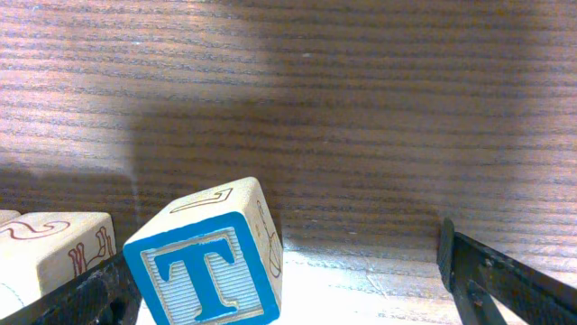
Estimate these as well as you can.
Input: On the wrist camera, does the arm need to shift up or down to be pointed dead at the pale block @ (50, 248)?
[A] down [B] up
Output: [B]
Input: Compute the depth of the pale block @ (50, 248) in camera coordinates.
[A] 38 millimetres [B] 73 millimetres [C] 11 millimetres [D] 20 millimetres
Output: [B]
